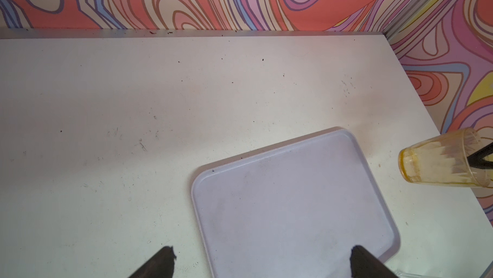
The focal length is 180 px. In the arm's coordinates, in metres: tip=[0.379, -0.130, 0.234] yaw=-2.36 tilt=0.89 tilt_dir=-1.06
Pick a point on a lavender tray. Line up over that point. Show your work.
Lavender tray: at (293, 214)
Where the gripper would land: (216, 240)
Error right in the picture ≈ 0.137 m
Error up in the picture ≈ 0.039 m
Picture right, in the arm's axes = (cos(yaw), sin(yaw)) = (cos(-2.36), sin(-2.36)) = (-0.710, -0.704)
Picture up, in the arm's axes = (-sin(yaw), cos(yaw)) = (0.704, -0.710)
Move = error right * picture right + error up * picture up = 0.137 * (-0.710, -0.704) + 0.039 * (0.704, -0.710) = (-0.070, -0.124) m
Target = tip + move = (0.379, -0.130) + (-0.070, -0.124) = (0.309, -0.254) m
Length of the move = sqrt((-0.070)^2 + (-0.124)^2) = 0.142 m
Lined up before the move (within 0.02 m)? 0.142 >= 0.02, so no
